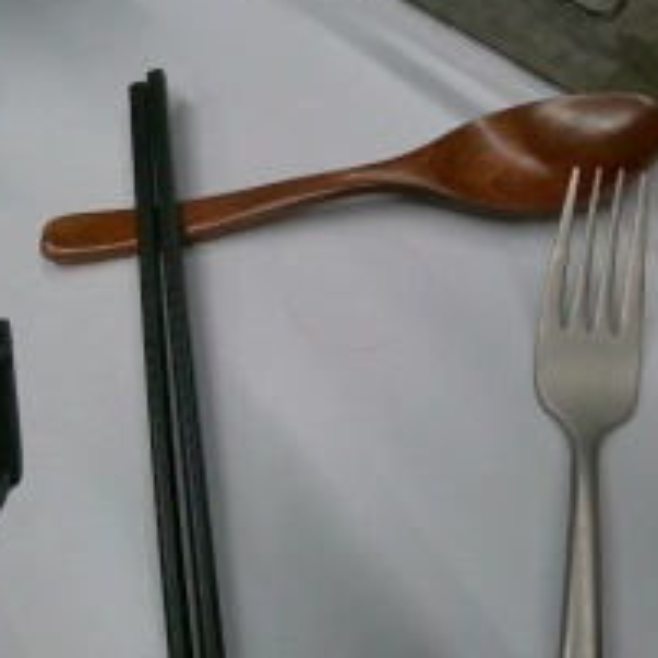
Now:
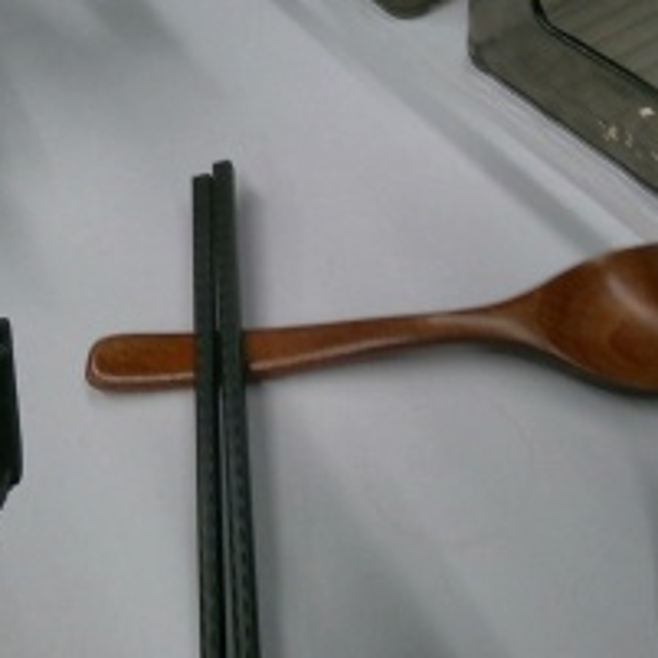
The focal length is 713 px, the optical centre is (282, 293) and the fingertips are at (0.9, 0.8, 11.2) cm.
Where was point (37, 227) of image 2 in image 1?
out of view
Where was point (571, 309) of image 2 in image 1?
[459, 161]
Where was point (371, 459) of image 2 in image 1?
[293, 294]
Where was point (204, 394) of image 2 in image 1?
[147, 258]
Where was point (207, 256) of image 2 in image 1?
[145, 145]
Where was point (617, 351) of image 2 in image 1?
[497, 191]
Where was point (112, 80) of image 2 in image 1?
[54, 19]
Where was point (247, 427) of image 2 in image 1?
[185, 282]
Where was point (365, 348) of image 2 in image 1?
[285, 204]
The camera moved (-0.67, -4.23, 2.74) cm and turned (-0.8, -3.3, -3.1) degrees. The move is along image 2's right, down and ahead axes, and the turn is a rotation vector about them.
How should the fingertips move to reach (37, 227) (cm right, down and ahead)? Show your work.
In image 1: out of view, so can't triangulate
Depth by eye: about 24.0 cm
Right of the camera = (x - centre x) * depth / focal length = (37 - 282) * 24.0 / 713 = -8.2 cm
Down from the camera = (y - centre y) * depth / focal length = (227 - 293) * 24.0 / 713 = -2.2 cm
From the fingertips = (right, down, depth) - fingertips = (-8.2, -2.2, 24.0) - (0.9, 0.8, 11.2) = (-9.1, -3.0, 12.8) cm
Would the fingertips close on that exact spot? no
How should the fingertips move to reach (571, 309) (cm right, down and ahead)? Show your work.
In image 1: (459, 161)
Lens distortion: small
Corrected for the turn = (459, 161) rotated by (0.8, 3.3, 3.1) degrees = (511, 159)
Parallax in y = 159 - 309 = -150 px
Pixels from centre = 159 - 293 = -134 px
Depth = (focal length * move down - pixels from centre * move ahead) / parallax = (713 * (-4.23) - (-134) * 2.74) / (-150) = (-3015.99 - (-367.16)) / (-150) = -2648.83 / (-150) = 17.7 cm
Right of the camera = (x - centre x) * depth / focal length = (571 - 282) * 17.7 / 713 = 7.2 cm
Down from the camera = (y - centre y) * depth / focal length = (309 - 293) * 17.7 / 713 = 0.4 cm
From the fingertips = (right, down, depth) - fingertips = (7.2, 0.4, 17.7) - (0.9, 0.8, 11.2) = (6.3, -0.4, 6.5) cm
Would the fingertips close on that exact spot? no
